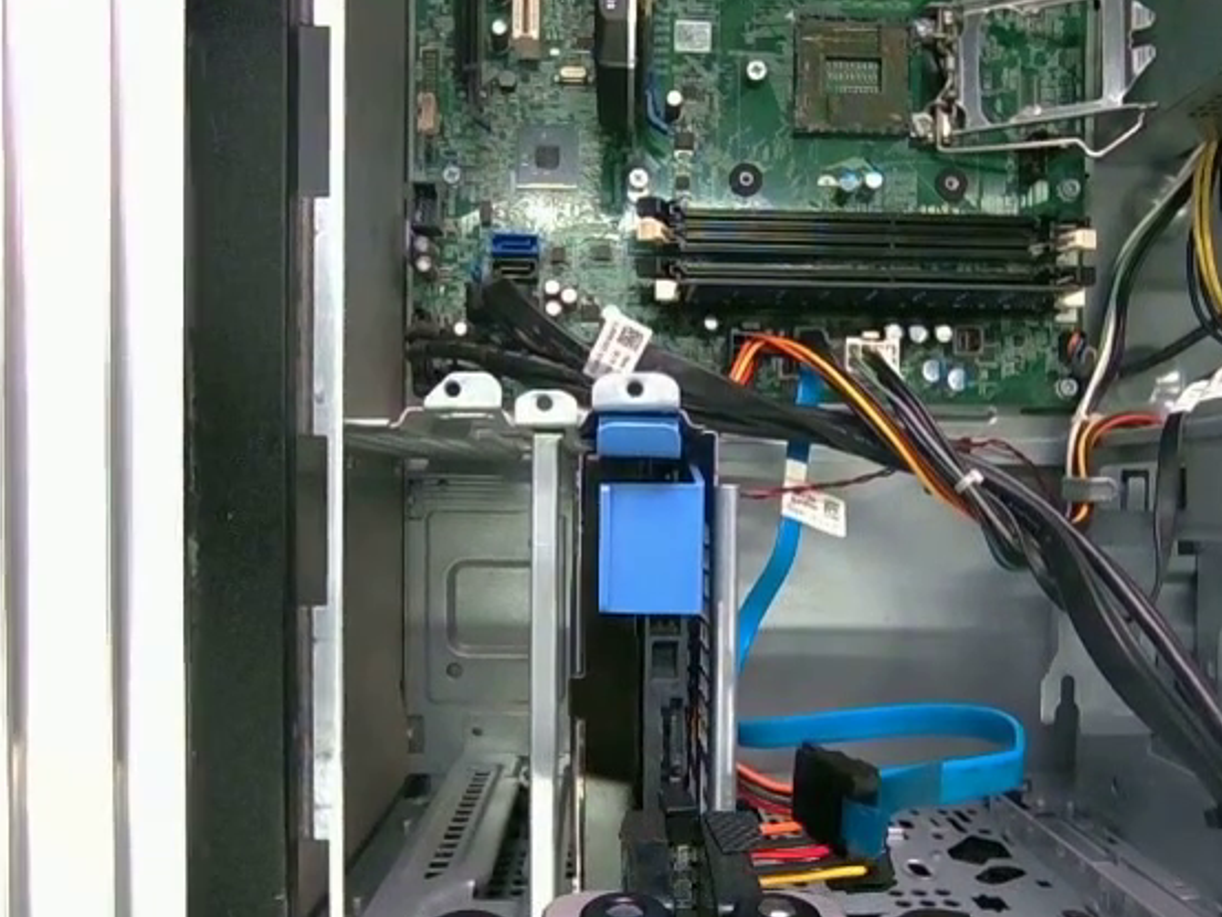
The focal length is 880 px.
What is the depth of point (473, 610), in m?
0.328
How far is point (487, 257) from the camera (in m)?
0.312
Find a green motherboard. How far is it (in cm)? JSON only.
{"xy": [783, 82], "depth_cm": 31.6}
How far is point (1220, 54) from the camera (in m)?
0.260
